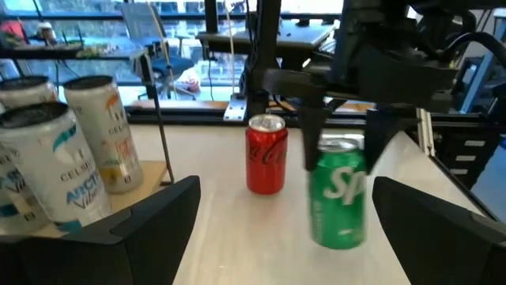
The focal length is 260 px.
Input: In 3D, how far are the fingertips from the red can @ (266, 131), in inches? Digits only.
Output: 10.3
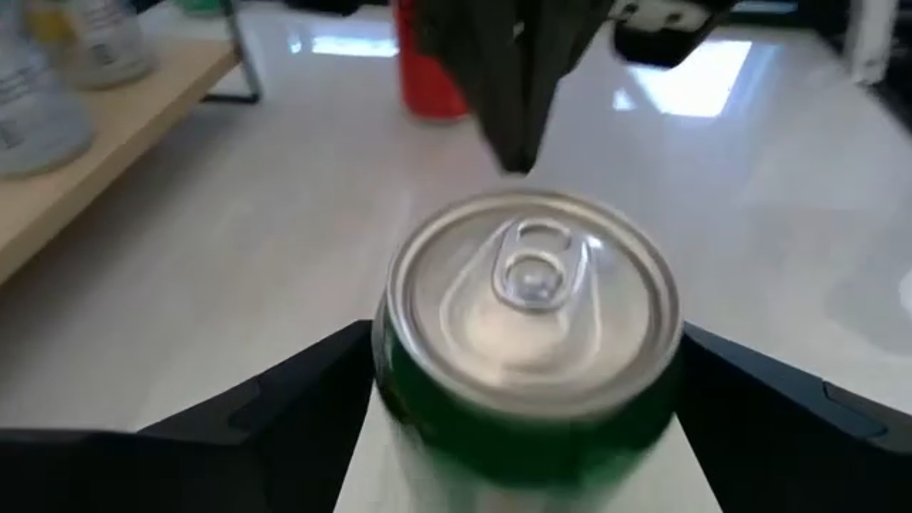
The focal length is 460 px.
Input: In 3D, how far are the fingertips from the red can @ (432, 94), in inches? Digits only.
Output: 10.3
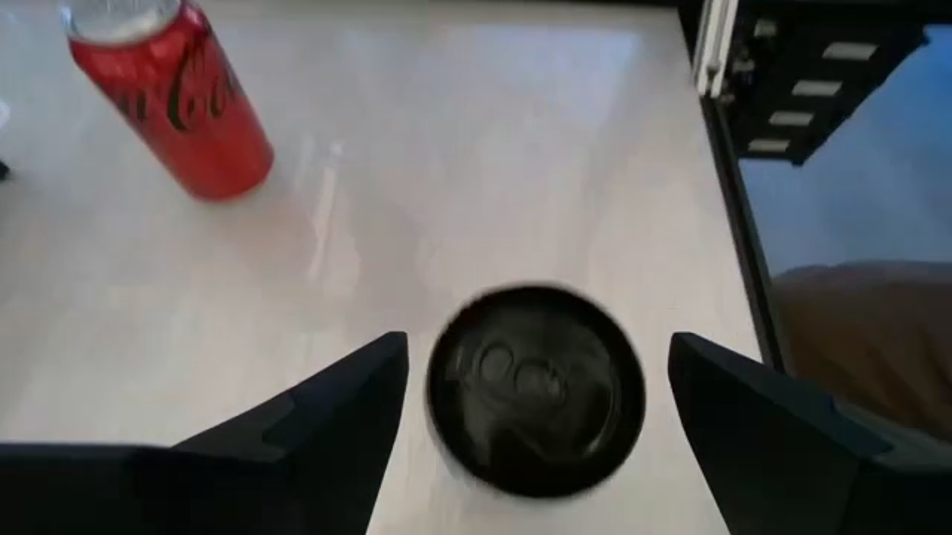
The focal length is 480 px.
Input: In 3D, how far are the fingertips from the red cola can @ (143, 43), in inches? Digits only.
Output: 9.4
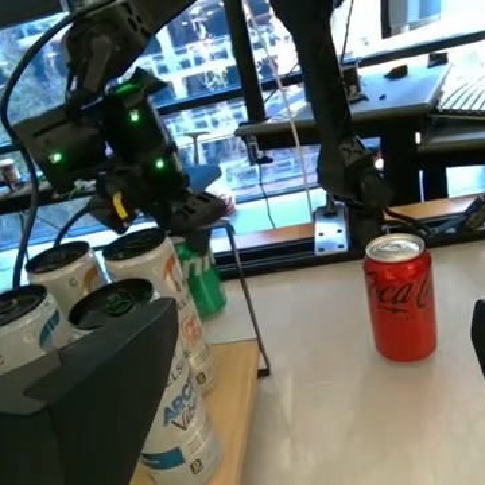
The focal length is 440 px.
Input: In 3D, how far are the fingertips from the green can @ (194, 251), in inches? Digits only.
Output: 16.2
